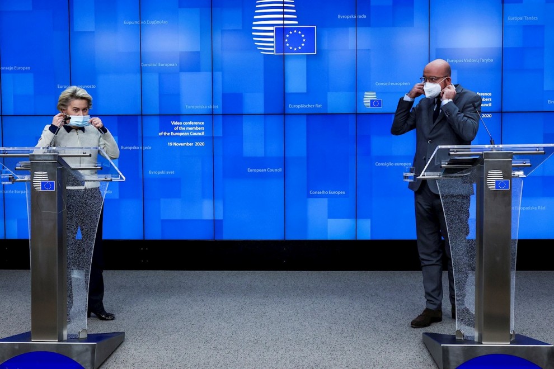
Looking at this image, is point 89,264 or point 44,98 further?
point 44,98

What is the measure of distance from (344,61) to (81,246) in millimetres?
3073

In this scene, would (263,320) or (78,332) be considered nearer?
(78,332)

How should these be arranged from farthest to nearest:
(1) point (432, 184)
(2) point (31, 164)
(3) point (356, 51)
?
(3) point (356, 51) > (1) point (432, 184) > (2) point (31, 164)

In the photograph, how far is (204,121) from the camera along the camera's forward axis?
477 cm

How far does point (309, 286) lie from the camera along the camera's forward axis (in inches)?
166

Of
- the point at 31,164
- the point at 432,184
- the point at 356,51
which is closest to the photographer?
the point at 31,164

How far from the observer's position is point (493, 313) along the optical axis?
231 cm

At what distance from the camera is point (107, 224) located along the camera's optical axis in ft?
15.9

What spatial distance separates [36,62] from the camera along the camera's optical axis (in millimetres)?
4773

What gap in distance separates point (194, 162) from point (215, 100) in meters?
0.62

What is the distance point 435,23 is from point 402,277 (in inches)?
91.8

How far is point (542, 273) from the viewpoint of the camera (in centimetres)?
462

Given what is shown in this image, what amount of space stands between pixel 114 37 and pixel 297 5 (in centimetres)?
172

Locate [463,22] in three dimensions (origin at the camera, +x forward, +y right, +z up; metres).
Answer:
(4.66, 1.71, 1.48)

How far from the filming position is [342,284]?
429 cm

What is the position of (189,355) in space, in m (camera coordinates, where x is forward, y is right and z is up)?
(2.70, -0.46, -0.91)

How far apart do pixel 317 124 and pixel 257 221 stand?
107 cm

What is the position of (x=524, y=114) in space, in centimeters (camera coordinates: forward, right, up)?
(464, 225, 63)

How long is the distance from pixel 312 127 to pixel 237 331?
227 cm

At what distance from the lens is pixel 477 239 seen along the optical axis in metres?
2.37

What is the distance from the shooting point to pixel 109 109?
4.80 metres
